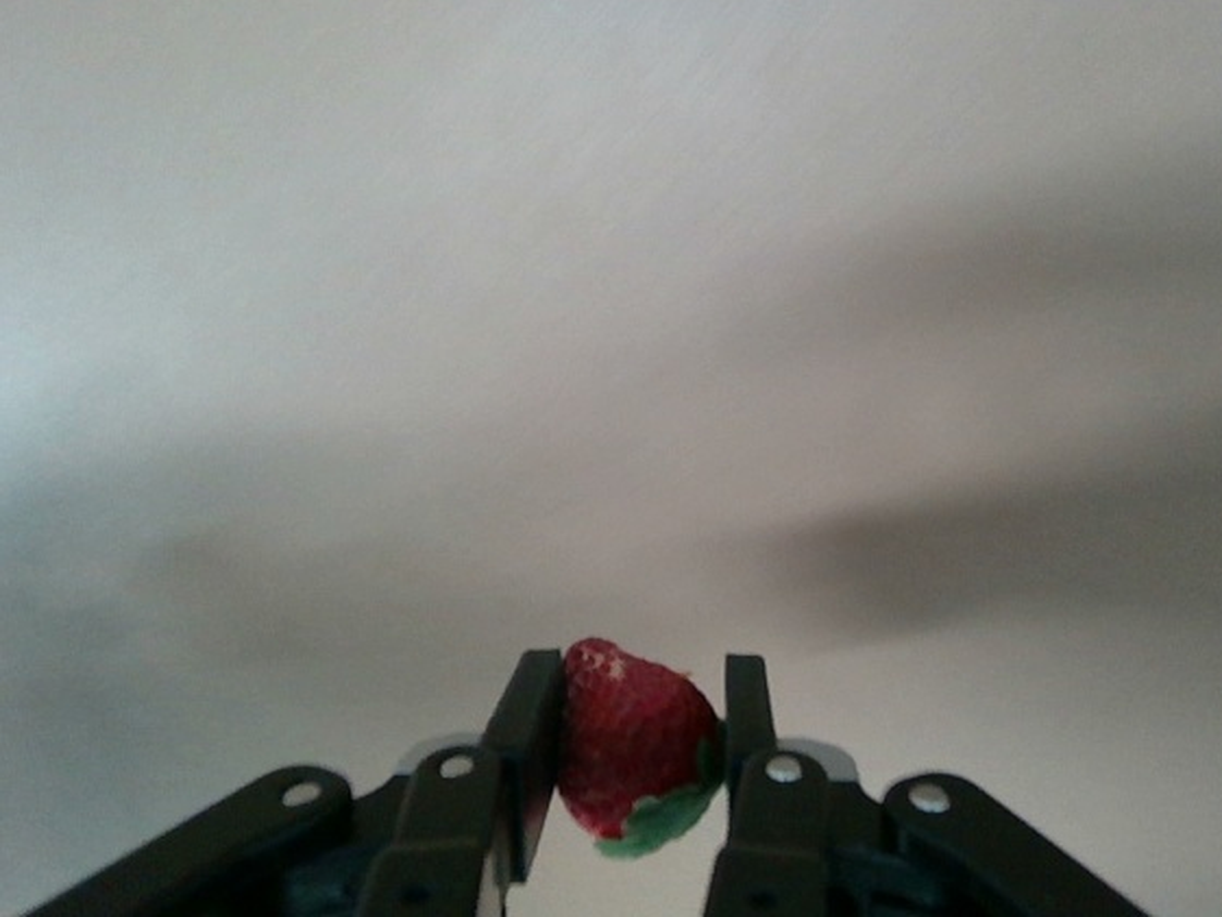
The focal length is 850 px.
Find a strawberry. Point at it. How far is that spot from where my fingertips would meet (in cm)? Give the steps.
Where the fingertips would meet: pixel (647, 704), depth ≈ 16.4 cm
Strawberry: pixel (641, 732), depth ≈ 14.3 cm
Ahead = object depth - fingertip depth = 14.3 - 16.4 = -2.1 cm
Right of the fingertips ≈ 0.0 cm
Down from the fingertips ≈ -0.3 cm
Straight-line distance = √(ahead² + right² + down²) = √((-2.1)² + 0.0² + (-0.3)²) = 2.1 cm
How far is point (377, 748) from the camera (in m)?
0.30
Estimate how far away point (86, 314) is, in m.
0.28
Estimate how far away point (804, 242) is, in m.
0.21
